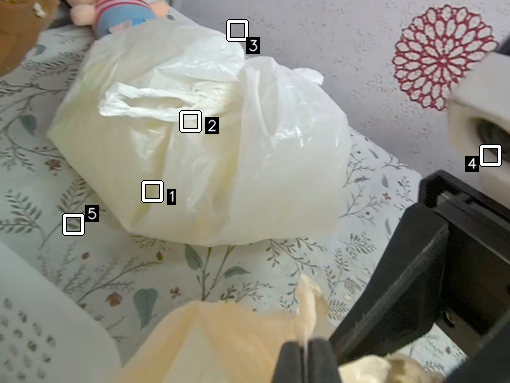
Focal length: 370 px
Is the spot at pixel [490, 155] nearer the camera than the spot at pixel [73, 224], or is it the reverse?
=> The spot at pixel [490, 155]
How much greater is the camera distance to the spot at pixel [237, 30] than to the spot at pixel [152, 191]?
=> 39.8 centimeters
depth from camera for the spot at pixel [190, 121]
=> 32.5 centimeters
